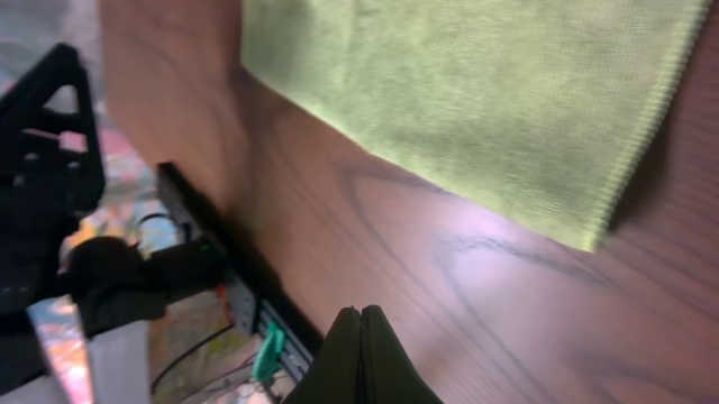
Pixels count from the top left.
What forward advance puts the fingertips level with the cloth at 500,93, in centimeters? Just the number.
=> 12.3
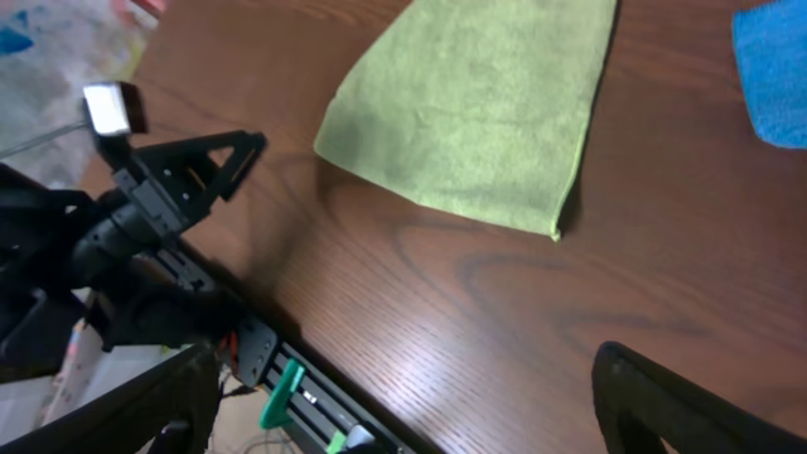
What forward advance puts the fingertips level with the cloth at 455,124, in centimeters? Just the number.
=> 37.0
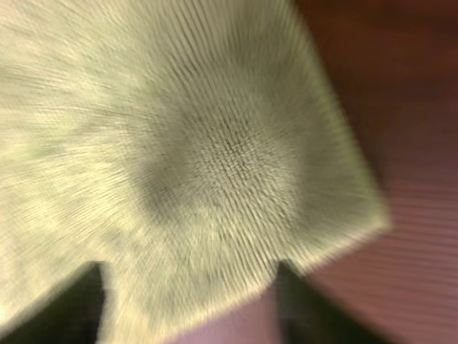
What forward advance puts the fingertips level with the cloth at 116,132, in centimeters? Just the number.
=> 4.6
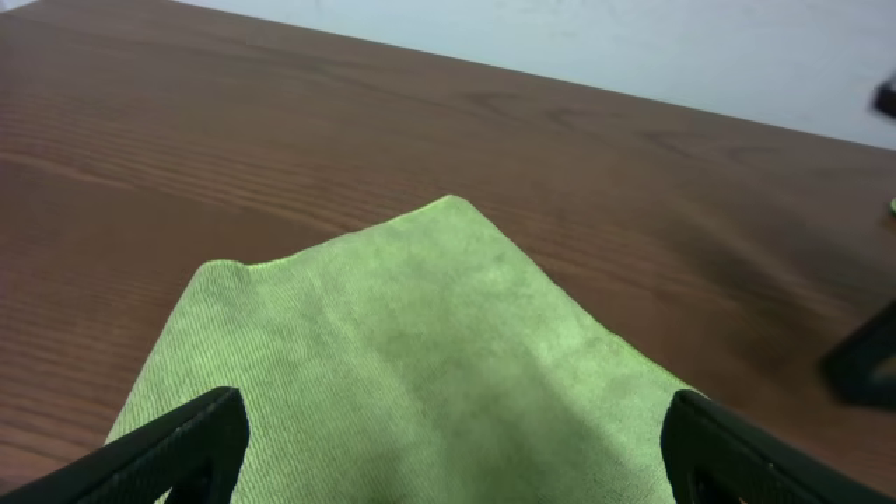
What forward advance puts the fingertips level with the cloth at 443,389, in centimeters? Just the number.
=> 12.0
